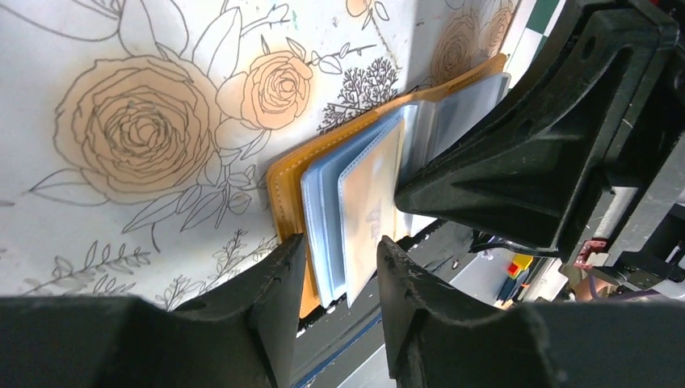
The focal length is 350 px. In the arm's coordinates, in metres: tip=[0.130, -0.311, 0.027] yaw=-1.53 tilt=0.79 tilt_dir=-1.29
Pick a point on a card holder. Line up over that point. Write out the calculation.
Card holder: pixel (286, 170)
Going straight down, the gripper lands at: (325, 230)
Error right in the picture: about -0.012 m
Error up in the picture: about 0.036 m
Picture right, in the arm's axes = (cos(yaw), sin(yaw)) = (cos(-1.53), sin(-1.53)) = (0.041, -0.999)
Picture up, in the arm's axes = (-sin(yaw), cos(yaw)) = (0.999, 0.041)
Move = error right * picture right + error up * picture up = -0.012 * (0.041, -0.999) + 0.036 * (0.999, 0.041) = (0.035, 0.013) m
Target = tip + move = (0.130, -0.311) + (0.035, 0.013) = (0.165, -0.298) m
Distance to move = sqrt(0.035^2 + 0.013^2) = 0.037 m
Lined up already (within 0.02 m)? 0.037 >= 0.02, so no
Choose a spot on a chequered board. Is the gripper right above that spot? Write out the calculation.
Chequered board: pixel (535, 16)
Going straight down, the gripper lands at: (325, 230)
Error right in the picture: about 0.182 m
Error up in the picture: about 0.059 m
Picture right, in the arm's axes = (cos(yaw), sin(yaw)) = (cos(-1.53), sin(-1.53)) = (0.041, -0.999)
Picture up, in the arm's axes = (-sin(yaw), cos(yaw)) = (0.999, 0.041)
Move = error right * picture right + error up * picture up = 0.182 * (0.041, -0.999) + 0.059 * (0.999, 0.041) = (0.066, -0.179) m
Target = tip + move = (0.130, -0.311) + (0.066, -0.179) = (0.196, -0.490) m
Distance to move = sqrt(0.066^2 + (-0.179)^2) = 0.191 m
Lined up (within 0.02 m)? 0.191 >= 0.02, so no
